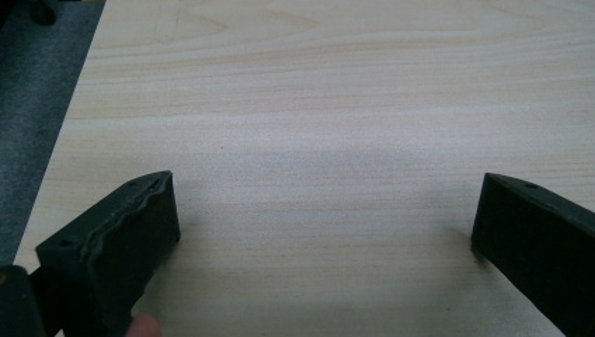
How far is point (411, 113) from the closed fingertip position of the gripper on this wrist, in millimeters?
44

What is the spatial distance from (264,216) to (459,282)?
61 mm

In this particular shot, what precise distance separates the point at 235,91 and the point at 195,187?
0.042 m

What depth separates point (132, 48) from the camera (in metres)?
0.131

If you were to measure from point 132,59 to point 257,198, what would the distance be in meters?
0.084

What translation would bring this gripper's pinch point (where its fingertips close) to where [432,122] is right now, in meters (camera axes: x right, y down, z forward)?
(0.041, -0.025, 0.000)

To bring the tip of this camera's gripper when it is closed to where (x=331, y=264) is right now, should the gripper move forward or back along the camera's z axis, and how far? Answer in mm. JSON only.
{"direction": "back", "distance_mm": 22}

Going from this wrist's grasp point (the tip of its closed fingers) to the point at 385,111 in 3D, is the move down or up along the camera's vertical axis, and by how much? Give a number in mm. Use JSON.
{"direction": "up", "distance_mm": 29}

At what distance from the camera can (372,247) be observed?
0.093 m

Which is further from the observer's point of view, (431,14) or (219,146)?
(431,14)

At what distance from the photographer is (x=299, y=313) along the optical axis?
8.5 centimetres

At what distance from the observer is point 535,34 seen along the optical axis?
0.443 feet

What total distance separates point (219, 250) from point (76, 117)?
7.8 cm

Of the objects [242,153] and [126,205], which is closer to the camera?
[126,205]

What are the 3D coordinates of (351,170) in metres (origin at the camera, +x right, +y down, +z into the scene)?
(0.018, 0.001, 0.105)

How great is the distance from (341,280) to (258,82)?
81 mm

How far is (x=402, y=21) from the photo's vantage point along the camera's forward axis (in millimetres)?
139

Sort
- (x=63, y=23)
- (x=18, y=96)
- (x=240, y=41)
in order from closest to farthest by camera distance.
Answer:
1. (x=240, y=41)
2. (x=18, y=96)
3. (x=63, y=23)

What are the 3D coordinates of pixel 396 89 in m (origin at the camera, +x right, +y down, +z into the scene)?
(0.039, -0.032, 0.121)

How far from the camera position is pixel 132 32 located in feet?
0.445

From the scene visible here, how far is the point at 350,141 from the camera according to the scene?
0.110 meters

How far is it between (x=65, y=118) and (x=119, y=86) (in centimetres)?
2.3

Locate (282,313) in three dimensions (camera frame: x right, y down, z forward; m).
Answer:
(-0.004, 0.041, 0.085)

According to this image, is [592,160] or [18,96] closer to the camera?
[592,160]

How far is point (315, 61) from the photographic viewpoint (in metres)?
0.127

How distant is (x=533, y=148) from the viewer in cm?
10.9

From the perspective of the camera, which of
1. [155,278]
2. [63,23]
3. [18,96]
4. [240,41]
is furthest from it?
[63,23]
